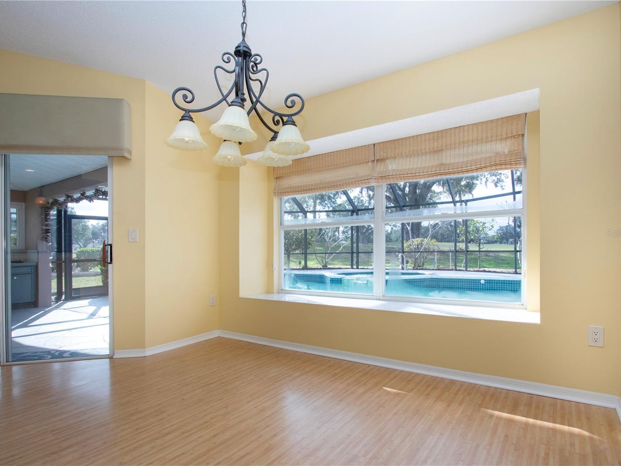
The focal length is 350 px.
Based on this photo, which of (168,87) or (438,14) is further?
(168,87)

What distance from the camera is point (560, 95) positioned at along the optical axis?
8.14ft

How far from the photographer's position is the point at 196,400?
2430 mm

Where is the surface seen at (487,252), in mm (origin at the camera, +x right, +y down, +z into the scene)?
(1629, 182, 3275)

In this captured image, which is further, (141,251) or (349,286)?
(349,286)

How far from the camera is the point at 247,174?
426 centimetres

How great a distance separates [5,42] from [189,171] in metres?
1.88

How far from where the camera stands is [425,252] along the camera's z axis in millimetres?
3571

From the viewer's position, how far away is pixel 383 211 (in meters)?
3.82

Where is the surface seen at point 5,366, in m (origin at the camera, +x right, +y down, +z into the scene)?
(-2.81, 1.23, 3.08)

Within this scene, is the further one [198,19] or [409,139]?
[409,139]

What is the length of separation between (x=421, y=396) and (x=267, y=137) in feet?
9.57

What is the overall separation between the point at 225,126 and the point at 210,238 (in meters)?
2.52

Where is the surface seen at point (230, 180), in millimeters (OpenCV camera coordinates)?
(-984, -642, 4211)

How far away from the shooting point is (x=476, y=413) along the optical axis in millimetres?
2261

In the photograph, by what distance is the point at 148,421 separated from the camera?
2.12 m

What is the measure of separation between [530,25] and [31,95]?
13.6ft

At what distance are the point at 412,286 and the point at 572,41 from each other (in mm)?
2314

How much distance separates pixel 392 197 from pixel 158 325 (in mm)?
2807

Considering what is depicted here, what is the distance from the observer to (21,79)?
10.1 feet

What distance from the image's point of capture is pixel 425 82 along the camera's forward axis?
9.69ft
